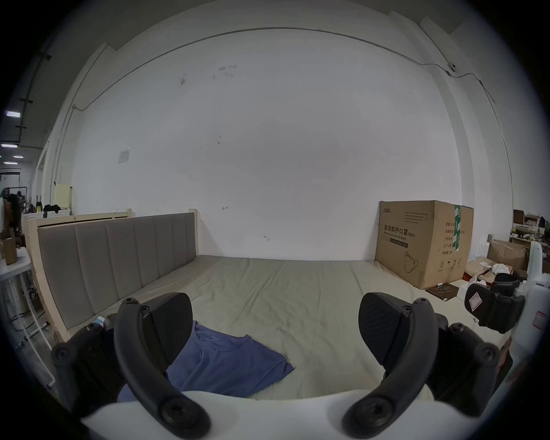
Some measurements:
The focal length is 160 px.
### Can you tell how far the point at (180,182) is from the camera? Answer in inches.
48.0 inches

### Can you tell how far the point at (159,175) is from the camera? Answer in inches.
48.1 inches

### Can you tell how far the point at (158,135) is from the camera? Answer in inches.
46.8 inches

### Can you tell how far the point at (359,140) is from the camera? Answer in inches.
44.3 inches

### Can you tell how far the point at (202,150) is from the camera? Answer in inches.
46.9 inches

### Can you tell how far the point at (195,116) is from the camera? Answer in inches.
45.9 inches

